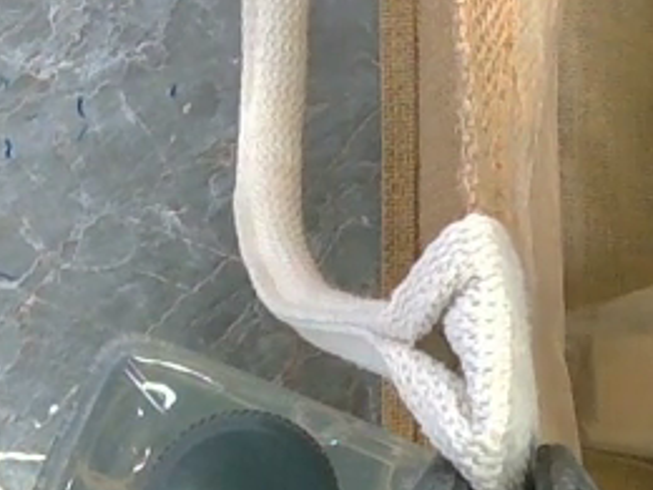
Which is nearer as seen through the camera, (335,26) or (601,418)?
(601,418)

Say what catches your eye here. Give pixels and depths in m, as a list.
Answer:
- loop handle [455, 337]: 0.130 m

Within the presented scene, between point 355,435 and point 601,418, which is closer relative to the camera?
point 355,435

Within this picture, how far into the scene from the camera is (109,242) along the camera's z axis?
0.362 metres

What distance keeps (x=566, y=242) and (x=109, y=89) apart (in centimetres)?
17.4

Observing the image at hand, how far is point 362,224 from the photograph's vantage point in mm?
368

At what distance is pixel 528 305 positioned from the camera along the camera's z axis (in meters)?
0.127

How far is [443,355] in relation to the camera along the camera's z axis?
141 millimetres

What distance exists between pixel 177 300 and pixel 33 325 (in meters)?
0.048

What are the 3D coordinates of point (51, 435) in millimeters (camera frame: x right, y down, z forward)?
(-92, 66, 352)

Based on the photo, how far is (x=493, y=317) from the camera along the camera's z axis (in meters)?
0.125

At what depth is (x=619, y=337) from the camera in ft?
0.865

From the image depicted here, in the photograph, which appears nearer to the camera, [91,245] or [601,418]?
[601,418]

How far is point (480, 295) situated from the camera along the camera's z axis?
0.414ft

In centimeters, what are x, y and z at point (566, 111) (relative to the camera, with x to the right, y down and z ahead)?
(9.3, -5.2, 37.6)

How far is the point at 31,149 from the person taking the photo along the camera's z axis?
1.198 feet

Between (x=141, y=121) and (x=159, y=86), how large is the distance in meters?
0.014

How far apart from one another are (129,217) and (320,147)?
0.234 feet
